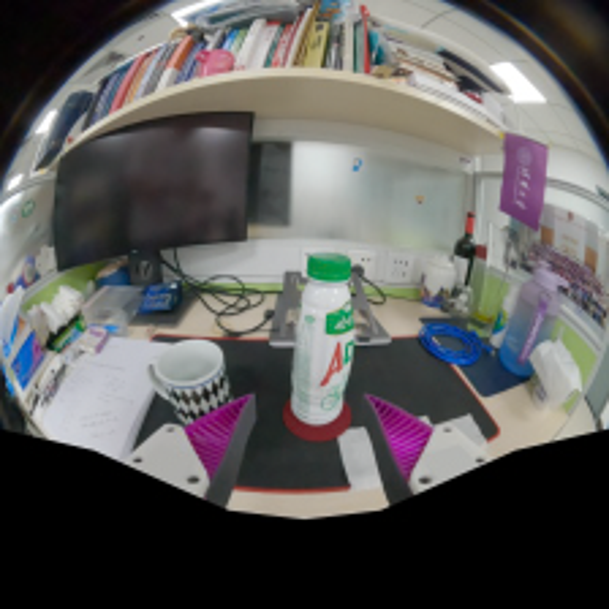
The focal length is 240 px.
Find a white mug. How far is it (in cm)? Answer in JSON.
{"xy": [188, 368], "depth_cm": 27.0}
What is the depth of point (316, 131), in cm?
56.0
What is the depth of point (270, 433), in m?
0.281
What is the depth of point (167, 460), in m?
0.062
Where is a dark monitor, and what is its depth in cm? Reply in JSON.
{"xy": [159, 186], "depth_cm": 45.3}
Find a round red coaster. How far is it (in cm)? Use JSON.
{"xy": [338, 425], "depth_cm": 29.0}
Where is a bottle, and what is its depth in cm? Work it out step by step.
Location: (324, 349)
Edge pixels: (296, 337), (353, 343)
Apparent span = √((353 - 296)² + (343 - 337)²) = 57 px
Physical span ≈ 5.8 cm
Distance from the camera = focal length · physical span / apparent span = 240 · 5.8 / 57 = 24.4 cm
